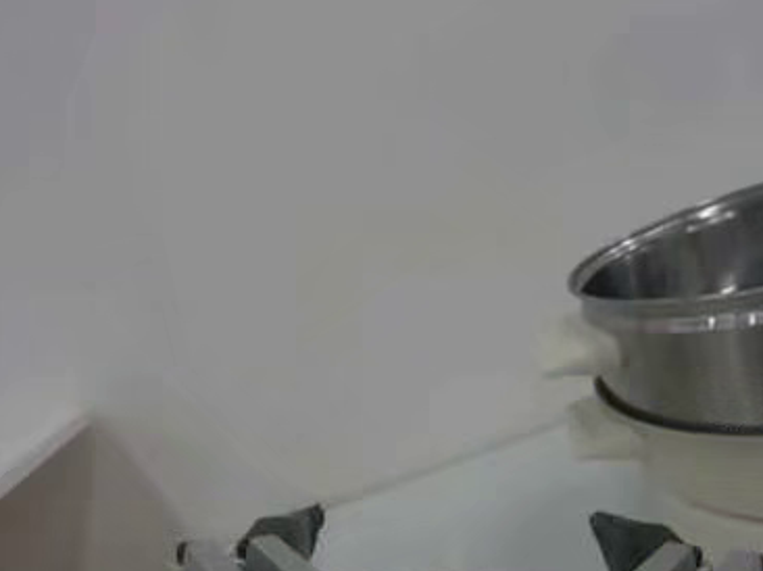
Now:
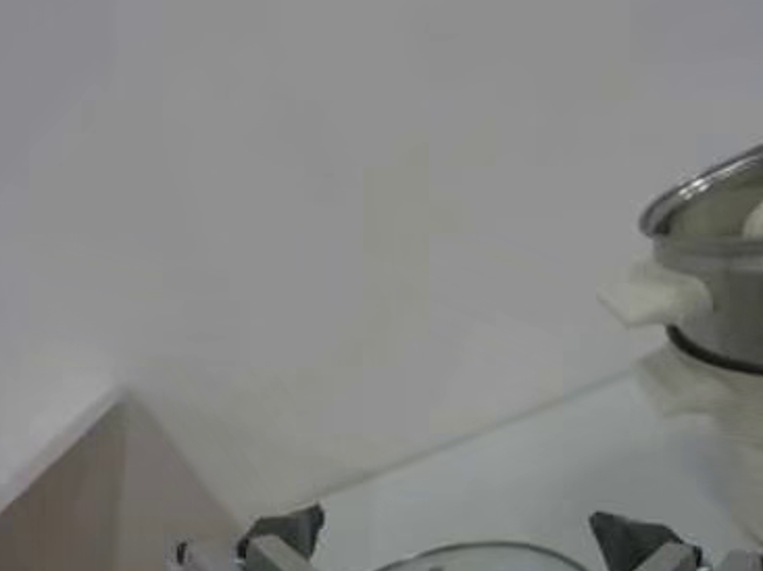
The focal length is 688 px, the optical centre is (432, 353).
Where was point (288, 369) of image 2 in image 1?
[254, 401]
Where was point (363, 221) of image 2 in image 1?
[330, 262]
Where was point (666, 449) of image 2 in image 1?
[607, 490]
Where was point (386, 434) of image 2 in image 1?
[347, 466]
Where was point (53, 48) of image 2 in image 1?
[41, 90]
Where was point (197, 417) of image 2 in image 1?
[163, 444]
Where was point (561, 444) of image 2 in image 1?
[512, 482]
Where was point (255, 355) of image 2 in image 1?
[222, 386]
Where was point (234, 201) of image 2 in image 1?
[208, 238]
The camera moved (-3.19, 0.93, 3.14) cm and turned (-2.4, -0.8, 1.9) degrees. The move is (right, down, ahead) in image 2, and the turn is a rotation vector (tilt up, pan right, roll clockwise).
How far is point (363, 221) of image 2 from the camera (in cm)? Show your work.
Same point in image 1: (330, 262)
Lens distortion: small
With the camera's turn undone = (330, 262) rotated by (2.4, 0.8, -1.9) degrees = (336, 236)
Parallax in x = 336 - 363 = -27 px
Pixels from centre = 336 - 432 = -96 px
Depth = (focal length × move right - pixels from centre × move ahead) / parallax = (688 × (-3.19) - (-96) × 3.14) / (-27) = (-2194.72 - (-301.44)) / (-27) = -1893.28 / (-27) = 70.1 cm
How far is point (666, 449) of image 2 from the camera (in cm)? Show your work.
Same point in image 1: (607, 490)
Lens distortion: small
With the camera's turn undone = (607, 490) rotated by (2.4, 0.8, -1.9) degrees = (620, 455)
Parallax in x = 620 - 666 = -46 px
Pixels from centre = 620 - 432 = 188 px
Depth = (focal length × move right - pixels from centre × move ahead) / parallax = (688 × (-3.19) - 188 × 3.14) / (-46) = (-2194.72 - 590.32) / (-46) = -2785.04 / (-46) = 60.5 cm
